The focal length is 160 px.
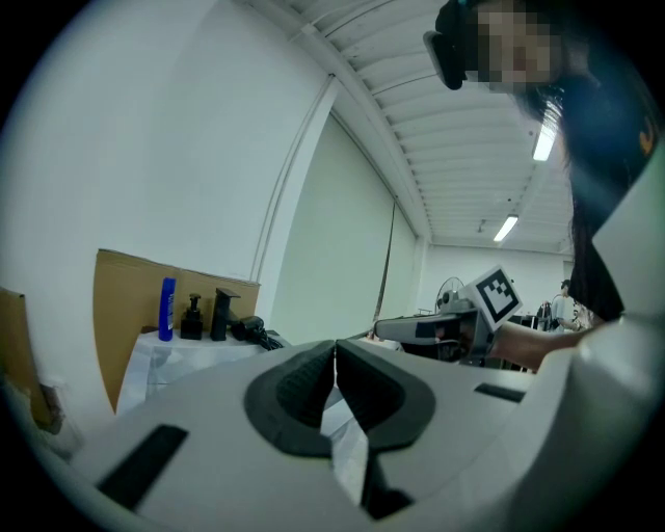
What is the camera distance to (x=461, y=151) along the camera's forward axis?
1.38 meters

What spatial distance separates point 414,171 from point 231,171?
8.188 feet

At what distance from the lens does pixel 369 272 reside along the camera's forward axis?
5.961ft

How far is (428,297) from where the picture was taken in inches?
137.23

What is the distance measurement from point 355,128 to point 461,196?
7.223 feet

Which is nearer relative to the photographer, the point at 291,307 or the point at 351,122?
the point at 291,307

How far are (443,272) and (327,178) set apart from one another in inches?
148.17

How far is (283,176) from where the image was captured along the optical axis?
0.68 meters

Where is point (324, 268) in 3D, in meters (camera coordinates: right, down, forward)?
(-0.070, 0.033, 1.229)

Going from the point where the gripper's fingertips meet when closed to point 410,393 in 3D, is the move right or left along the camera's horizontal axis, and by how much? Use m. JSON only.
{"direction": "right", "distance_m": 0.021}

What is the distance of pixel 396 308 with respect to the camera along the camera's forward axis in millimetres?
2759

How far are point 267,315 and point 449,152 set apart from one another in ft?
8.47

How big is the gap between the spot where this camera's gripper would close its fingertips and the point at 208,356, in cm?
50.1

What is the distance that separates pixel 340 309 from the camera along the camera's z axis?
1437mm

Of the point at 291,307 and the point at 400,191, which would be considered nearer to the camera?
the point at 291,307

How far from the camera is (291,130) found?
0.68m

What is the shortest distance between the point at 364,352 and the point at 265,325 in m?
0.69

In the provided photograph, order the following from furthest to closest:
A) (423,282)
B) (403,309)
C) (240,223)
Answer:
(423,282)
(403,309)
(240,223)

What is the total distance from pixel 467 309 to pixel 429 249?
444.5 centimetres

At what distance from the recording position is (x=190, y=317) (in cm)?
36.0

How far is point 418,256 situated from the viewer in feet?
11.54

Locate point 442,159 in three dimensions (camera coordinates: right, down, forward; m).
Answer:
(1.475, -1.431, 1.641)

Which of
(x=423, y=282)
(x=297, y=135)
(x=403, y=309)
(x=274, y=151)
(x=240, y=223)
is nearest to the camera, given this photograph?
(x=240, y=223)

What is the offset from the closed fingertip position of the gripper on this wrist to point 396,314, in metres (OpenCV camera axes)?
(1.200, 0.908, 2.713)

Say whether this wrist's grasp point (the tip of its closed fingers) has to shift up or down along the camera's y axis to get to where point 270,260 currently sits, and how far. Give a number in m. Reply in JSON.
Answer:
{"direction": "up", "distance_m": 0.072}

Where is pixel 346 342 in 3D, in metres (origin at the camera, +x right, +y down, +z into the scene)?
(0.009, 0.054, 0.102)

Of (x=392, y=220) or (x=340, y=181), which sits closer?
(x=340, y=181)
